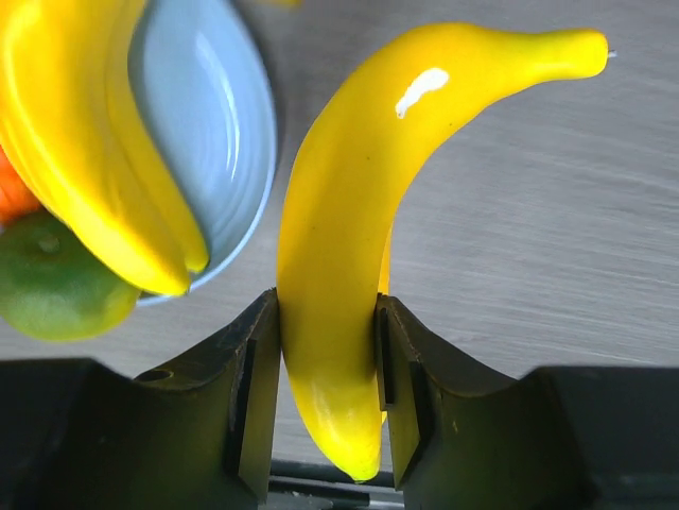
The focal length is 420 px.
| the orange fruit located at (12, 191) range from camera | 0.193m |
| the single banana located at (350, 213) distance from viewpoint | 0.116m |
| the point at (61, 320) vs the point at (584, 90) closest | the point at (61, 320) |
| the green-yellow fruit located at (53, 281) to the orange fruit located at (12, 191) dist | 0.046m |
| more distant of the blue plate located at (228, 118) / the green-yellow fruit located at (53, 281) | the blue plate |
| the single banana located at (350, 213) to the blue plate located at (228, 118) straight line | 0.146m |
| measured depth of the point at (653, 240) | 0.282m |
